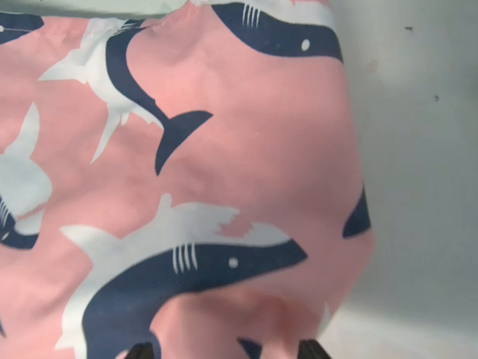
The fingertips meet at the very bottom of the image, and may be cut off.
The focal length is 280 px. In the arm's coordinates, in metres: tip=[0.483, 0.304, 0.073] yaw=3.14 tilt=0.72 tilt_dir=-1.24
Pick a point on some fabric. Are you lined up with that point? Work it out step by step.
Fabric: pixel (54, 231)
Going straight down, the gripper lands at: (246, 313)
Offset right in the picture: about -0.100 m
Offset up in the picture: about 0.040 m
Picture right, in the arm's axes = (cos(yaw), sin(yaw)) = (cos(3.14), sin(3.14)) = (-1.000, 0.002)
Picture up, in the arm's axes = (-sin(yaw), cos(yaw)) = (-0.002, -1.000)
Move = offset right * picture right + offset up * picture up = -0.100 * (-1.000, 0.002) + 0.040 * (-0.002, -1.000) = (0.100, -0.040) m
Goal = tip + move = (0.483, 0.304) + (0.100, -0.040) = (0.583, 0.264) m
Distance to move = sqrt(0.100^2 + (-0.040)^2) = 0.108 m
Lined up (within 0.02 m)? 0.108 >= 0.02, so no
